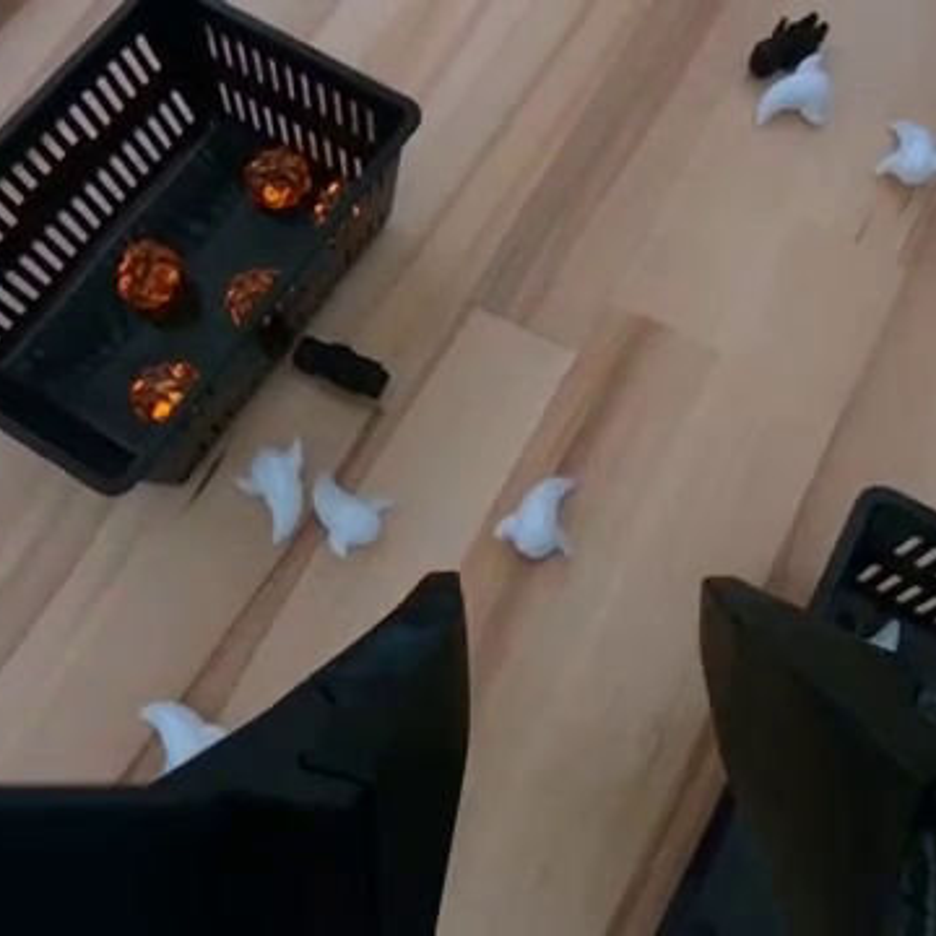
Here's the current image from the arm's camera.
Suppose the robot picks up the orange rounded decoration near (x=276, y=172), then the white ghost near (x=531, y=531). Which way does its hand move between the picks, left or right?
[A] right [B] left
[A] right
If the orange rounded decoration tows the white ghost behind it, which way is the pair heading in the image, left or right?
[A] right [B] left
[B] left
